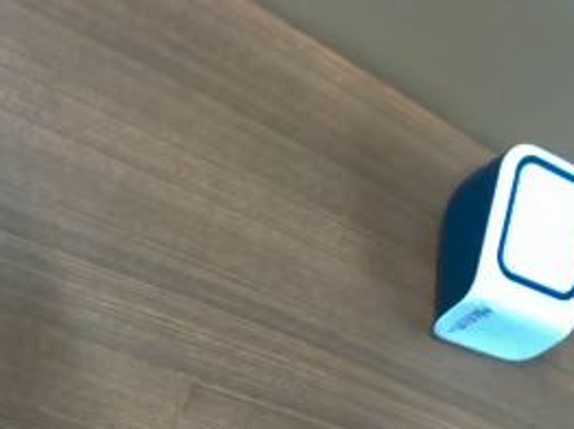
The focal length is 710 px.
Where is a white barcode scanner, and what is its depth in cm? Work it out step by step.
Pixel: (524, 206)
Edge pixels: (490, 353), (556, 157)
Size in the image = √((556 - 490)² + (353 - 157)²) = 207 px
Real size ≈ 13.7 cm
Distance = focal length · real size / size in the image = 710 · 13.7 / 207 = 47.0 cm
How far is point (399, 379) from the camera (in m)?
0.46
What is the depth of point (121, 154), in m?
0.41
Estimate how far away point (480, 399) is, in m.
0.49
